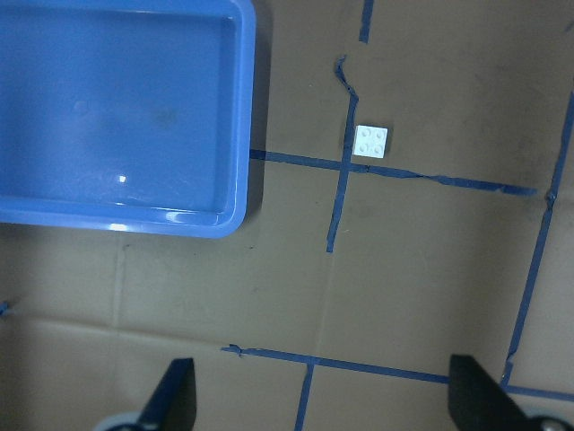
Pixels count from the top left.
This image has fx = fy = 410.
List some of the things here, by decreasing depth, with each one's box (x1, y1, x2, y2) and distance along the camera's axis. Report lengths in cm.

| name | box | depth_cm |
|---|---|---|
| blue plastic tray | [0, 0, 255, 237] | 47.1 |
| white toy brick | [352, 125, 387, 158] | 44.8 |

